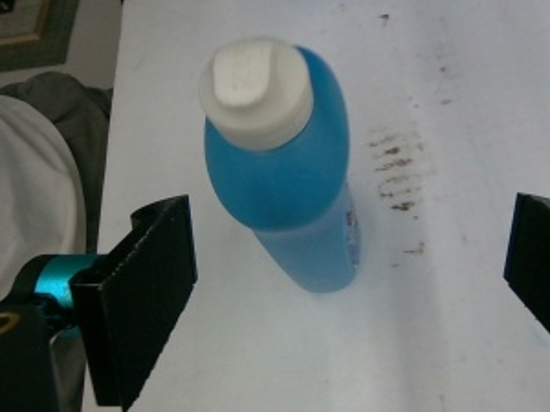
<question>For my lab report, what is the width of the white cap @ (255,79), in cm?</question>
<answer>approximately 3.2 cm</answer>
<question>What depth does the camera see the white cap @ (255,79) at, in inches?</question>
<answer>approximately 4.1 in</answer>
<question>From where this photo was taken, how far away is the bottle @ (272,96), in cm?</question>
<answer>approximately 10.5 cm</answer>
